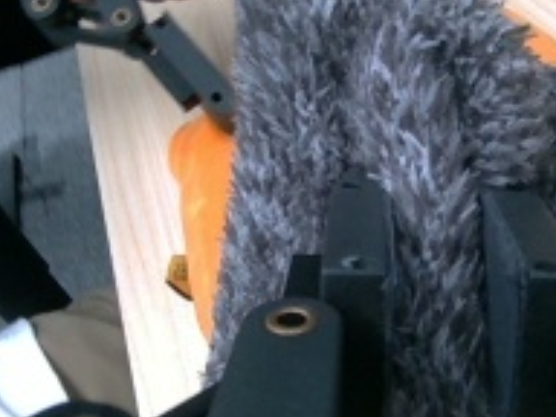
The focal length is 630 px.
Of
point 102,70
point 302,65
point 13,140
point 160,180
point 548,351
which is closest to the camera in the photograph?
point 548,351

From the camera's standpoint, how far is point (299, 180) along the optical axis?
0.10 meters

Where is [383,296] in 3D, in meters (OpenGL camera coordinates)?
(0.012, -0.010, -0.071)

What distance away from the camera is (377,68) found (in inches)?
3.48

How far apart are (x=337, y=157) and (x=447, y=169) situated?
18 millimetres

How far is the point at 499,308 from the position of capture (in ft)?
0.25

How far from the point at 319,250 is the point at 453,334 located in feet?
0.08

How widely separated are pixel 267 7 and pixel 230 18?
27.1 centimetres

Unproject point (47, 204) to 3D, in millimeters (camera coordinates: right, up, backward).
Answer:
(-500, 12, -1471)

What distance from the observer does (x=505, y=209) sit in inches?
3.12

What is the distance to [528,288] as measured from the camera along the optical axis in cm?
6.8

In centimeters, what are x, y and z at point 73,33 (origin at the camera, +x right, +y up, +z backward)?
(-5.8, 5.1, -18.8)

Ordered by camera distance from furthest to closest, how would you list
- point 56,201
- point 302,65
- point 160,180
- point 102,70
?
point 56,201 > point 102,70 > point 160,180 > point 302,65

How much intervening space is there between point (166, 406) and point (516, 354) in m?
0.18

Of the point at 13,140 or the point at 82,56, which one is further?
the point at 13,140

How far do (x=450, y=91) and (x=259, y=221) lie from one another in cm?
3.5

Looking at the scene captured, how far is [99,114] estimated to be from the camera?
1.145 feet

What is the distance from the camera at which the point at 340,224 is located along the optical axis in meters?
0.08

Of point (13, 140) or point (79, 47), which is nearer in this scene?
point (79, 47)

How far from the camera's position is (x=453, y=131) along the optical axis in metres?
0.08

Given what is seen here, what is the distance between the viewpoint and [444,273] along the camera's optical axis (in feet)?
0.27

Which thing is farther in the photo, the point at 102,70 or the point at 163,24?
the point at 102,70

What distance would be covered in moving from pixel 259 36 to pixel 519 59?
1.52 inches
